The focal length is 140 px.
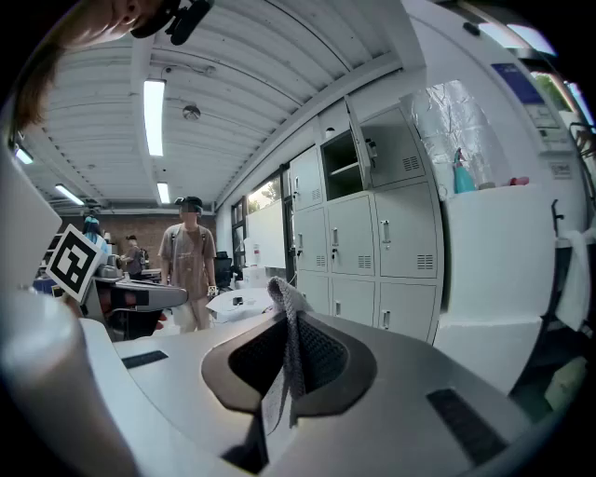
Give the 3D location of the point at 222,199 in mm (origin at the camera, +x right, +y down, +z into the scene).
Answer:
(-2265, -1214, 3894)

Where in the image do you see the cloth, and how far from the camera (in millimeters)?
[291,340], 95 millimeters

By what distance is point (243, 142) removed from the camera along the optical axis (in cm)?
205.9

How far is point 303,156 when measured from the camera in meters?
1.040

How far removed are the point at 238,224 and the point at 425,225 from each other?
4031mm

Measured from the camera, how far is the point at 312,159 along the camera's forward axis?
0.969 metres

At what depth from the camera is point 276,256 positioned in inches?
104.21

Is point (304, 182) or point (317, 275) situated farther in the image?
point (304, 182)

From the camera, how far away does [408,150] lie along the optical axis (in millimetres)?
519

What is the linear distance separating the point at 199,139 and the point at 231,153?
2.154 feet

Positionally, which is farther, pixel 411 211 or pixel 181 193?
pixel 181 193

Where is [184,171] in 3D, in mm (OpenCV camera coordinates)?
(-2480, -1507, 2453)

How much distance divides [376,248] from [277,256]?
6.847ft

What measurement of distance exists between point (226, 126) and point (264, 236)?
211.4 cm

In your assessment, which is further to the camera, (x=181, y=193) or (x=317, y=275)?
(x=181, y=193)

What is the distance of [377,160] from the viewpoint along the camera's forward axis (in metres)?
0.640

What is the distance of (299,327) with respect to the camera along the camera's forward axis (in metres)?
0.096

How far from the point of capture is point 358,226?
2.430ft
